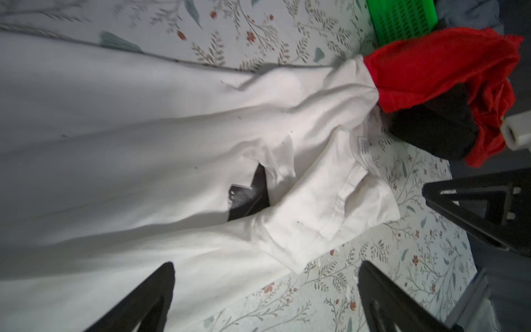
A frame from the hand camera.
To be in line with the floral table cover seen at (242,35), the fingertips should slide 2.6 centimeters left.
Looking through the wrist camera, the vertical separation between the gripper's forward line and the basket seen at (402,18) is 15.7 centimeters up.
With respect to the gripper tips, the lateral displacement of the basket seen at (402,18) is 24.1 centimeters right.
In my own camera frame, to point at the floral table cover seen at (242,35) I have to go up.
The fingertips would draw level with the basket seen at (402,18) after a forward move of 32.9 centimeters.
The axial distance from the jaws to the floral table cover seen at (242,35) is 21.5 centimeters.
